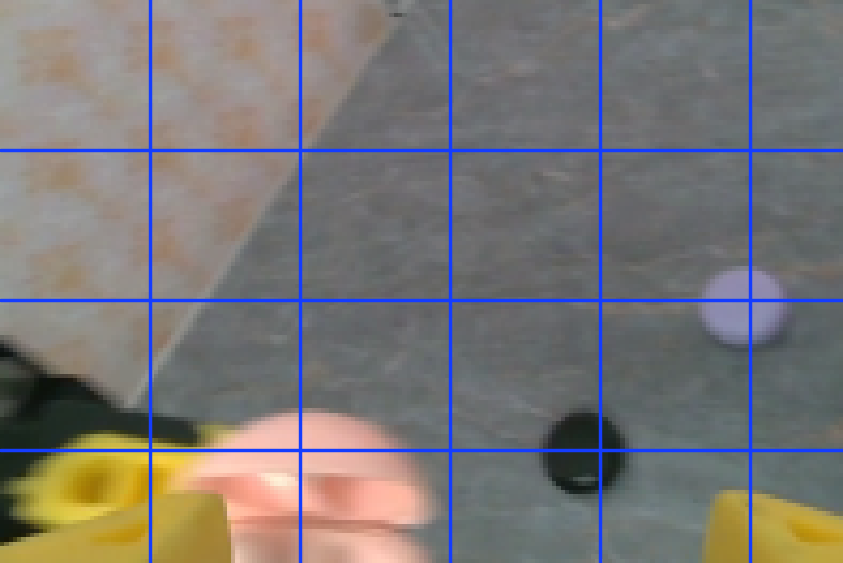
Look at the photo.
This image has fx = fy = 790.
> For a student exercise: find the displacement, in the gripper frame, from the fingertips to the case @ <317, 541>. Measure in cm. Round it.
3 left, 5 down, 4 forward
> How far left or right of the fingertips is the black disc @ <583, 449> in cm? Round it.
7 right
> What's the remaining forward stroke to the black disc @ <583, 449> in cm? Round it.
29
